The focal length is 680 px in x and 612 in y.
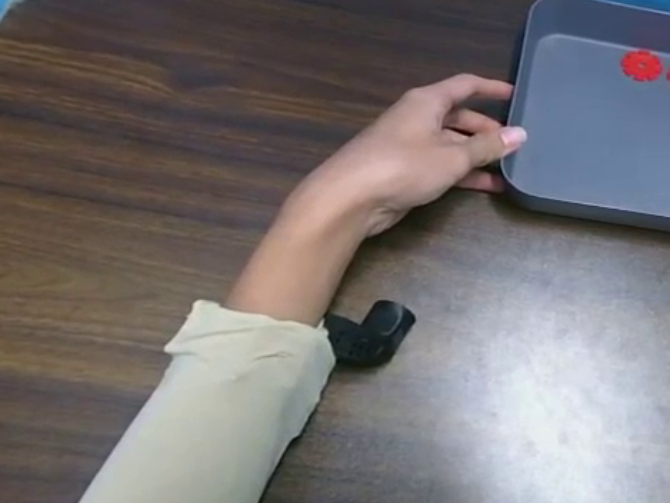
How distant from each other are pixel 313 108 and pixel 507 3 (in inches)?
6.88

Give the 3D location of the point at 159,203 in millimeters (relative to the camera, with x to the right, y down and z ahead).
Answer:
(-103, -35, 484)

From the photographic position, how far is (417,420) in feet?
1.32

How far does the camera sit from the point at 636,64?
465mm

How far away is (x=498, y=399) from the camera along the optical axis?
1.313ft

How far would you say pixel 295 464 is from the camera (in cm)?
40.6

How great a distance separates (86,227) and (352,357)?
188mm

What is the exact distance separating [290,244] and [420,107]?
117 mm

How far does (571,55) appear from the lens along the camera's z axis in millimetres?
475

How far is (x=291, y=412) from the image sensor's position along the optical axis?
14.37 inches

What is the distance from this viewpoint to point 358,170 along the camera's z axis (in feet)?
1.19

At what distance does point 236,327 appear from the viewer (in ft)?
1.14

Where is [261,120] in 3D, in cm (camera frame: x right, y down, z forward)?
(-4.6, -9.8, 49.4)

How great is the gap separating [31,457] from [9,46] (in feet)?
0.98

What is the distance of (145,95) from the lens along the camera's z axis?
51.7 cm

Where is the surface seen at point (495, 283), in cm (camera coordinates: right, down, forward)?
(9.8, 2.3, 42.5)
